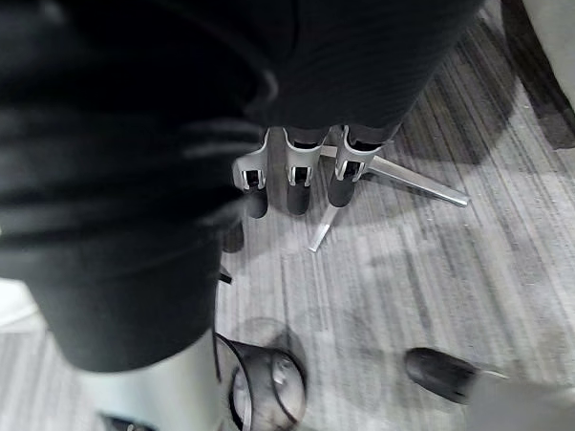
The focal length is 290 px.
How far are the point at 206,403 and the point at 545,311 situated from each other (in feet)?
1.993

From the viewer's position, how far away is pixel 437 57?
0.064m

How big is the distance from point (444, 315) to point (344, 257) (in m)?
0.217

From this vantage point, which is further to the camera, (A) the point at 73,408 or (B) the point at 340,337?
(A) the point at 73,408

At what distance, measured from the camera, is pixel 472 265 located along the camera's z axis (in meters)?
0.537

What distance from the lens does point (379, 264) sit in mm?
603

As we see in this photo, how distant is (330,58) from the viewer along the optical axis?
5.9 cm

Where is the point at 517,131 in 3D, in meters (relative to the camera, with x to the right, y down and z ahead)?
(0.461, -0.168, 0.594)

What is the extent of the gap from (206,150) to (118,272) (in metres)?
0.028

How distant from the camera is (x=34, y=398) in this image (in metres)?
0.892

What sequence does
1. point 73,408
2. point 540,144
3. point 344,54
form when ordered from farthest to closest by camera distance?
point 73,408 → point 540,144 → point 344,54

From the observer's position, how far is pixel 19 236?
1.81 inches

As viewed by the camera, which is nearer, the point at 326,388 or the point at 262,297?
the point at 326,388

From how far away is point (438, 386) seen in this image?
0.458 m

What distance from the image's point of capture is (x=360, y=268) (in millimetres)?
616

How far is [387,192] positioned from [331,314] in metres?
0.297

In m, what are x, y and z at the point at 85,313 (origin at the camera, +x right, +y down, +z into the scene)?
(-0.037, 0.018, 0.051)

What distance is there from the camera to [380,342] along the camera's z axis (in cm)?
54.5

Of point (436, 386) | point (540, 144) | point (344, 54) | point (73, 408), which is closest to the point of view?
point (344, 54)

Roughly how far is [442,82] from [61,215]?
824 mm

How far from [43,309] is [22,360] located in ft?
4.714

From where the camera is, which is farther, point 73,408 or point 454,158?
point 73,408

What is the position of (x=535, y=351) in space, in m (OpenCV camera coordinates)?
(0.395, 0.216, 0.454)
